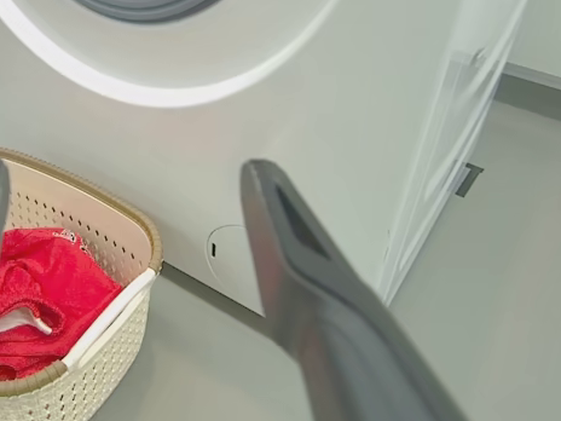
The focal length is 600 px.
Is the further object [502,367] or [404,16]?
[502,367]

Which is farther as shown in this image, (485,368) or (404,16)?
(485,368)

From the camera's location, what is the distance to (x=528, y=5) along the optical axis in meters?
0.934

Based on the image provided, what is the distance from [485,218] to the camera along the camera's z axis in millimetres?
830

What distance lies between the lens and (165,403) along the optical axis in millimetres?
553

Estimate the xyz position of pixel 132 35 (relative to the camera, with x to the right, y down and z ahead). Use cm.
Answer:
(-12.7, -15.4, 50.9)

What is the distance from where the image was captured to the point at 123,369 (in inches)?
20.49

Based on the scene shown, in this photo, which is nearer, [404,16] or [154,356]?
[404,16]

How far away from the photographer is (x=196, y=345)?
605 mm

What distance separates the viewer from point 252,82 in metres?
0.459

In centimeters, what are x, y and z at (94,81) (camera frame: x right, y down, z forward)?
(-17.3, -12.1, 54.4)

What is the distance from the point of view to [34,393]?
1.306ft

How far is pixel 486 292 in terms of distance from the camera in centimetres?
73.3

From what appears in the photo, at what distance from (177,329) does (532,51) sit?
68.3cm

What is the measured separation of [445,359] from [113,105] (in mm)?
395

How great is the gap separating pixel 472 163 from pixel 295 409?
0.482m

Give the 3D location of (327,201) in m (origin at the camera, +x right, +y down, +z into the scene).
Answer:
(0.033, -0.007, 0.494)

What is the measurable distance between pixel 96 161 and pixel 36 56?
127mm

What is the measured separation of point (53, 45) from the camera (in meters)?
0.554

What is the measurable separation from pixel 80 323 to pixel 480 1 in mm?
381

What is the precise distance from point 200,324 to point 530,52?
662mm
